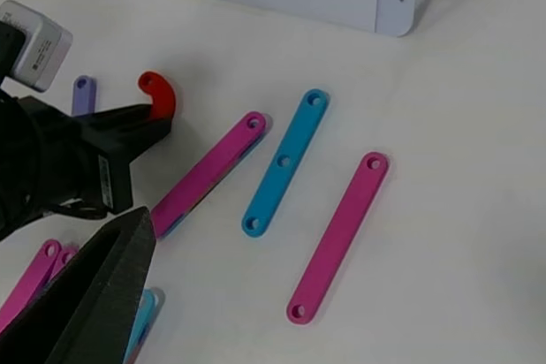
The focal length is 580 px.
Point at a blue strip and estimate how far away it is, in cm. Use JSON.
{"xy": [315, 99], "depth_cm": 43.2}
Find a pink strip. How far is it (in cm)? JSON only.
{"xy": [367, 181], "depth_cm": 39.5}
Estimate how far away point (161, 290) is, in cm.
43.1
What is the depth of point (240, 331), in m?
0.402
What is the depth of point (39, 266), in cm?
46.1
